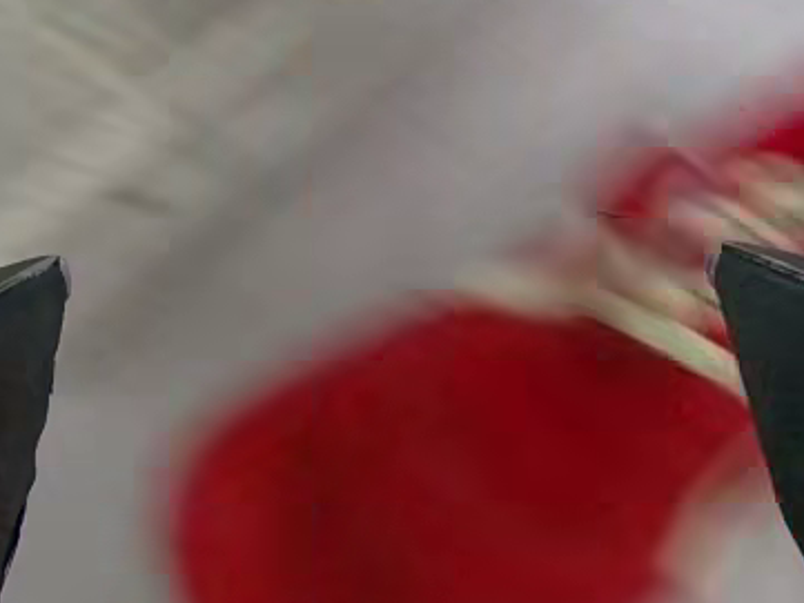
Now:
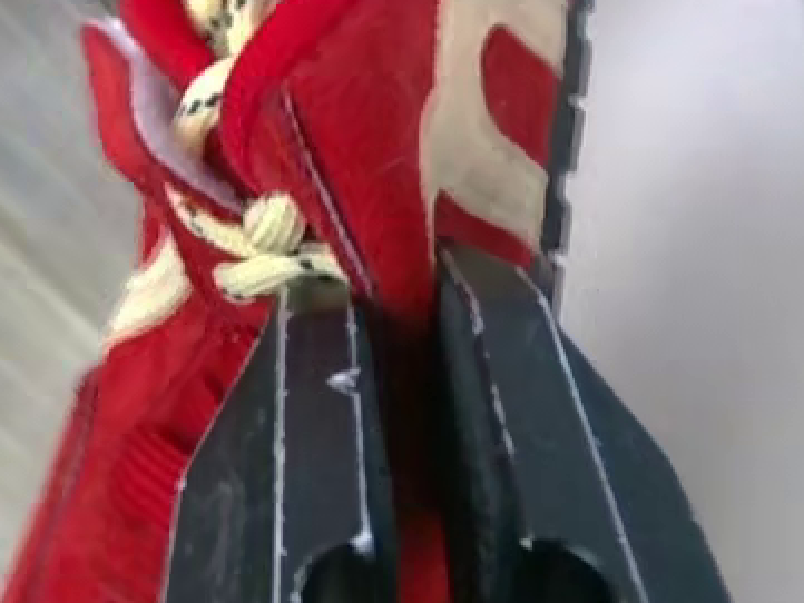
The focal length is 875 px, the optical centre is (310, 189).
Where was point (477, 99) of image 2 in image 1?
moved
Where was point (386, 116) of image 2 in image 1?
moved
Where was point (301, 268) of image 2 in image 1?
moved
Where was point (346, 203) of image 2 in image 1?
moved
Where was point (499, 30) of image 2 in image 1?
moved
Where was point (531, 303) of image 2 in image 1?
on the gripper
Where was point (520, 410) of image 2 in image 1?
on the gripper
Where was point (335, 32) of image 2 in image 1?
moved
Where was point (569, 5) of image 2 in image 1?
moved
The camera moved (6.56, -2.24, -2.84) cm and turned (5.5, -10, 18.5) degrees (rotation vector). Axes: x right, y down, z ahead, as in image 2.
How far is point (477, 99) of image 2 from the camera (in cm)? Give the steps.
Same point in image 1: it moved, so can't triangulate
Estimated depth ≈ 9.7 cm
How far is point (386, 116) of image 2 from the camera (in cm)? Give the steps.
Same point in image 1: it moved, so can't triangulate
Estimated depth ≈ 8.3 cm
